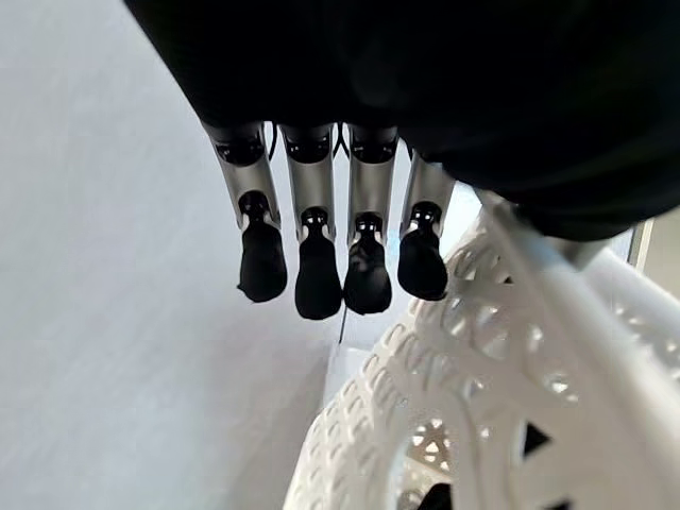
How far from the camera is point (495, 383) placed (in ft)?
0.34

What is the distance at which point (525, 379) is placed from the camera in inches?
3.85

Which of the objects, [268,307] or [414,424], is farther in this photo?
[268,307]

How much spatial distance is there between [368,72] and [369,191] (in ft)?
0.21

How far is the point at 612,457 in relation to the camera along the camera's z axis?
0.242 ft

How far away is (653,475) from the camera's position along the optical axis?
0.216 feet

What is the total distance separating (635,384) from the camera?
77mm

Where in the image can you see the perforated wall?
(425, 424)

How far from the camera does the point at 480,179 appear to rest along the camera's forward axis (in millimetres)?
71

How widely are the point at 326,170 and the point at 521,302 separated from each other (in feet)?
0.28

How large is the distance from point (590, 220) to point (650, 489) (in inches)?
2.18

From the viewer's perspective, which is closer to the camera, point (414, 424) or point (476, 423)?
point (476, 423)

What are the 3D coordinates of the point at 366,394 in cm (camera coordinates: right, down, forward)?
(1.1, 7.6, 20.8)

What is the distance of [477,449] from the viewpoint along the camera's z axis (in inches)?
5.50

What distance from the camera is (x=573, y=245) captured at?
0.09m

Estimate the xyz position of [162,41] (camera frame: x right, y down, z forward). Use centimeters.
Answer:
(-3.5, -4.4, 6.3)

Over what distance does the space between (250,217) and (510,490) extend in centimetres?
11.7

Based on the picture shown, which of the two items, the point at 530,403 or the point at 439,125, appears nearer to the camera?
the point at 439,125
